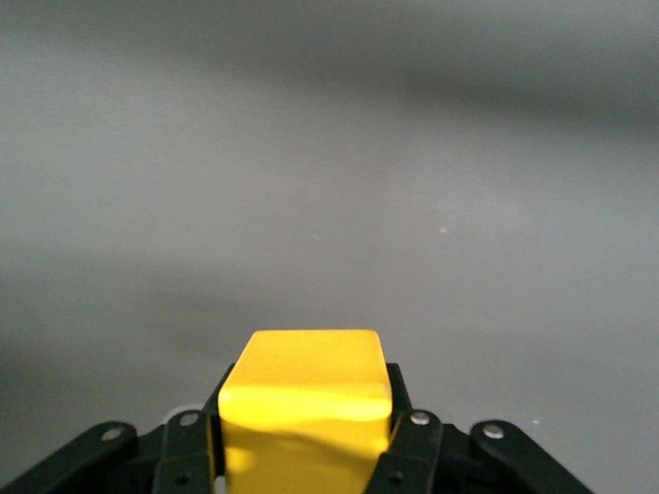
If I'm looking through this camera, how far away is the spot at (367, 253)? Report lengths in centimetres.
About 40.9 centimetres
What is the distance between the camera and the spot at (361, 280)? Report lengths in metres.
About 0.412 metres
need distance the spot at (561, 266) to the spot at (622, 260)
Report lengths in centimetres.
About 6.3 centimetres
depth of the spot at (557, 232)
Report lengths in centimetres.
About 40.5 centimetres
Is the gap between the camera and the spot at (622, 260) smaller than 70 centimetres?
Yep
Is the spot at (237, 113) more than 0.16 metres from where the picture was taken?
Yep
